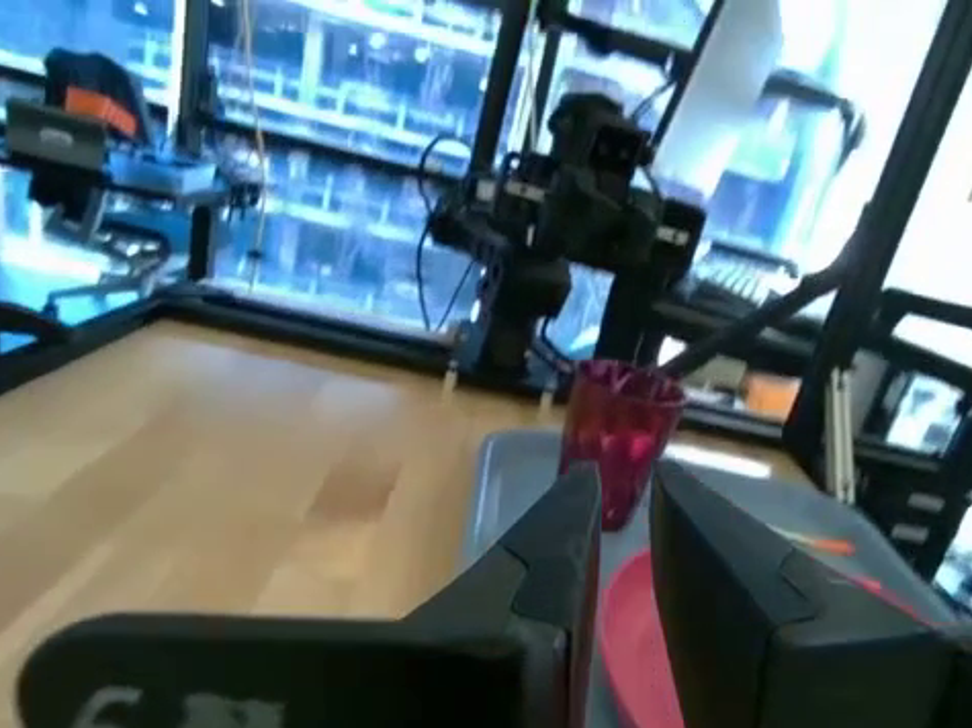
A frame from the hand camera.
Prompt: how far do the fingers have to go forward to get to the cup at pixel (619, 438)
[millimeters] Leave out the unit.
Response: 339

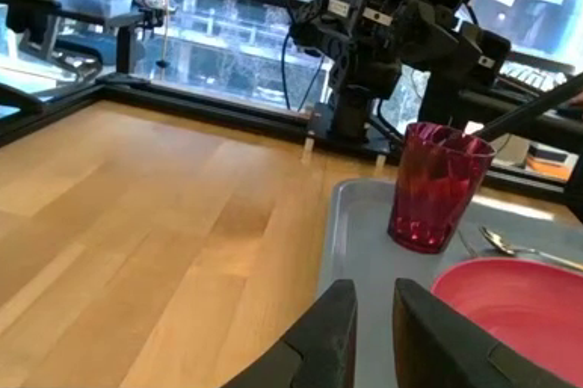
Prompt: how far do the fingers have to go forward to get to the cup
[millimeters] Leave out the unit.
Response: 341

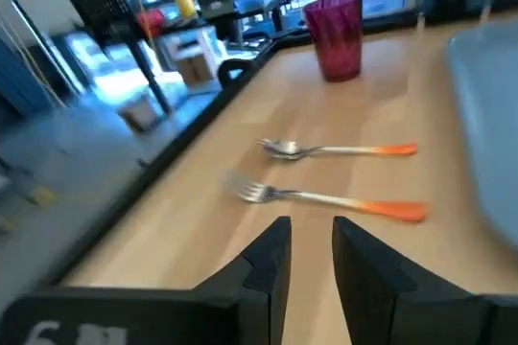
Prompt: how far do the fingers have to go forward to get to the spoon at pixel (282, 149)
[millimeters] Leave out the unit.
Response: 249

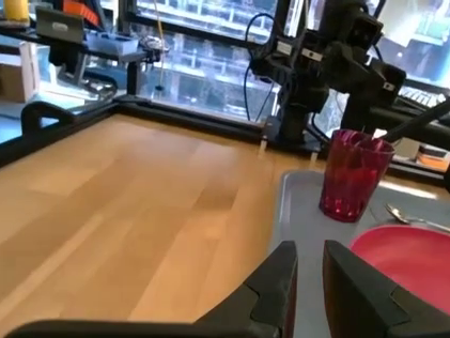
Prompt: how far do the fingers have to go forward to get to the cup at pixel (361, 154)
[millimeters] Leave out the unit.
Response: 341

